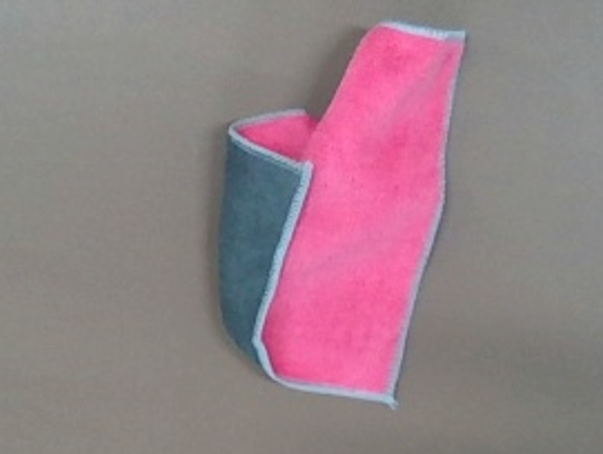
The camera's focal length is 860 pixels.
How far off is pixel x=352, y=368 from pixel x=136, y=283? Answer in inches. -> 5.9 inches.
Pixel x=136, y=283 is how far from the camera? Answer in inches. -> 21.6 inches.
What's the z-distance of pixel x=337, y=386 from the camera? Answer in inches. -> 22.1 inches.
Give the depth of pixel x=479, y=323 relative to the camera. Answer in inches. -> 22.1 inches.
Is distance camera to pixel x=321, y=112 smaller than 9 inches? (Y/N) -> N.
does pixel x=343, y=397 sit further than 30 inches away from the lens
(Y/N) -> N.
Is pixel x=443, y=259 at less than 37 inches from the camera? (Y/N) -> Y.
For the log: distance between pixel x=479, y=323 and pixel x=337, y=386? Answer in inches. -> 3.9 inches.
